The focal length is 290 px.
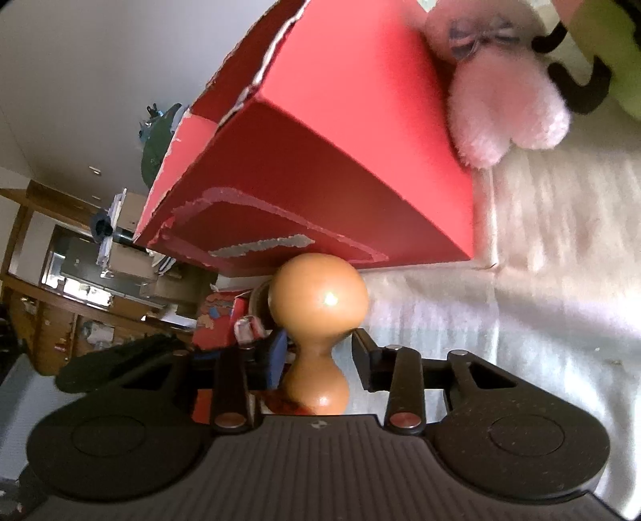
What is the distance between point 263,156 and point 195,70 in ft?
2.846

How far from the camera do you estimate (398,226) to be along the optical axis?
0.125 meters

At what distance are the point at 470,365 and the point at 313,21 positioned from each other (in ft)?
0.404

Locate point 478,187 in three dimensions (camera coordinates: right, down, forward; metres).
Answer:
(0.090, -0.042, 0.151)

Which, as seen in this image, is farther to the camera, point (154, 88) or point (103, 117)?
point (103, 117)

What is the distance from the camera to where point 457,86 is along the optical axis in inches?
5.10

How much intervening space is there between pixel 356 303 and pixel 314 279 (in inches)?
0.94

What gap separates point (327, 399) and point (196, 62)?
900mm

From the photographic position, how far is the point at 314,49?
0.078 metres

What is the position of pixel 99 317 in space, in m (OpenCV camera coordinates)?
(-1.909, 0.494, 2.035)

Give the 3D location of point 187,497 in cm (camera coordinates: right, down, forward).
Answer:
(-2.1, 3.8, 3.3)

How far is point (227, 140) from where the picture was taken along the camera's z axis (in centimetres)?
8.6

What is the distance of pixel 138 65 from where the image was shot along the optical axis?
0.653 meters

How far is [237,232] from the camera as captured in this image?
172mm

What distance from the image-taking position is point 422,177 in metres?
0.113

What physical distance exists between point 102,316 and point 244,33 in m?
2.498

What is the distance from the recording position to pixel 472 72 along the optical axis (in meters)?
0.117

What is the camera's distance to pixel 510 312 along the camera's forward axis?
11.9 centimetres

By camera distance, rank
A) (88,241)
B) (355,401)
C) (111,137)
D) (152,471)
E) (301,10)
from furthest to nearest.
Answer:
(88,241) → (111,137) → (355,401) → (301,10) → (152,471)

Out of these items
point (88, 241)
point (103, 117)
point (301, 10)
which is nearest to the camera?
point (301, 10)

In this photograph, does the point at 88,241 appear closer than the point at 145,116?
No

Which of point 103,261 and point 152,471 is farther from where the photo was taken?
point 103,261

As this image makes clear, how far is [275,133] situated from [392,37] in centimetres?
9.4
